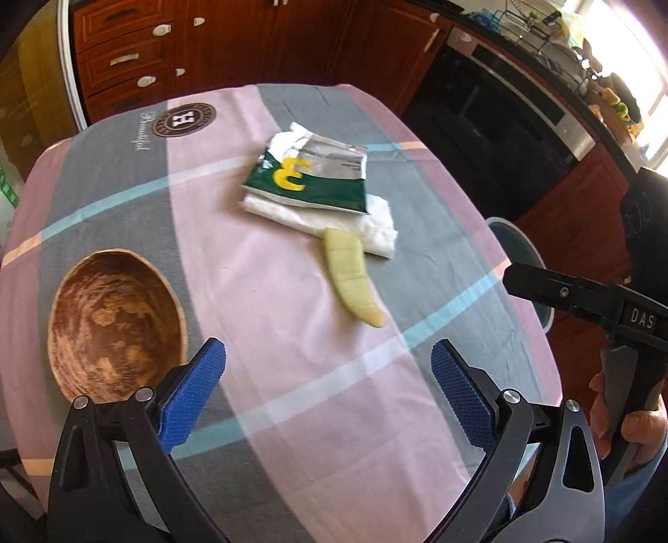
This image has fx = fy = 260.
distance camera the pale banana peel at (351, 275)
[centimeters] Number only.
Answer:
19.6
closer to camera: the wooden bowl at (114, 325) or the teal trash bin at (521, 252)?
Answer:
wooden bowl
